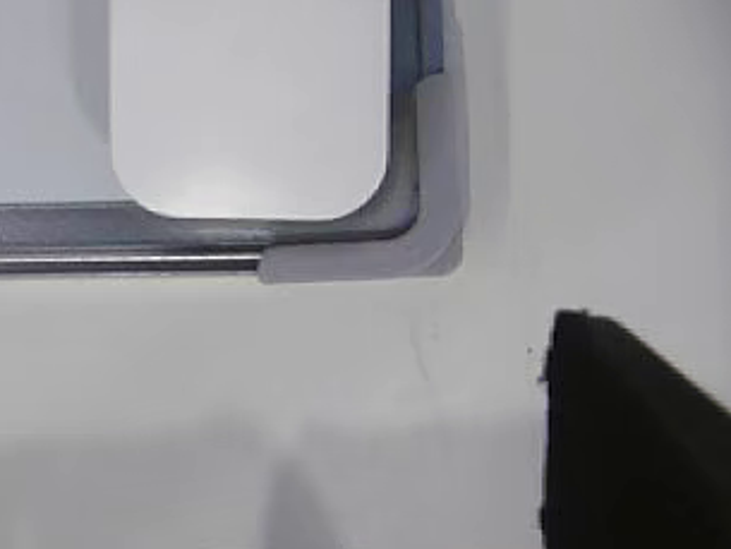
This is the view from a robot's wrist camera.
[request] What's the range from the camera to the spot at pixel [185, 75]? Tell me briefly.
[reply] Close to 25.3 cm.
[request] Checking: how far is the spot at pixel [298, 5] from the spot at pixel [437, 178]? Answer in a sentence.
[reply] The distance is about 5.4 cm.
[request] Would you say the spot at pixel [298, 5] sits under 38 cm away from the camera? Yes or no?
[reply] Yes
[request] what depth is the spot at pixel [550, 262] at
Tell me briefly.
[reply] Looks like 29.8 cm.
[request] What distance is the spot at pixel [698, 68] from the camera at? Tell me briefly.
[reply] Close to 29.5 cm.
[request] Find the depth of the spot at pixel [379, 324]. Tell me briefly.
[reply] 29.8 cm or so.
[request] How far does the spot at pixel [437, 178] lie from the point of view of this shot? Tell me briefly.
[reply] Roughly 27.7 cm.
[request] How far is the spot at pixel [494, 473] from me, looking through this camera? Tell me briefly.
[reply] 30.2 cm from the camera.
